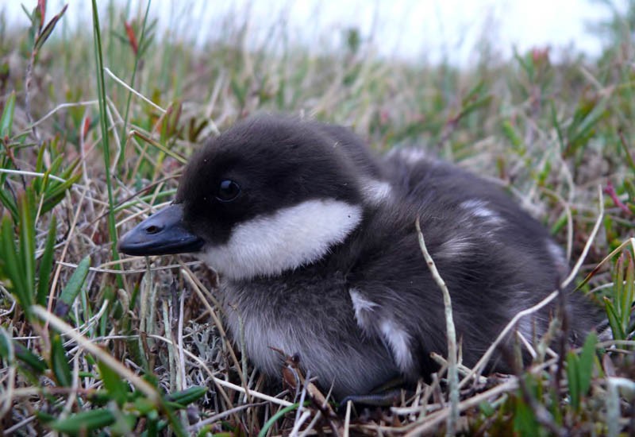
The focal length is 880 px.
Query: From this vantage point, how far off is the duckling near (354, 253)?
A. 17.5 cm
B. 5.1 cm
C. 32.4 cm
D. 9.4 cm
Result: A
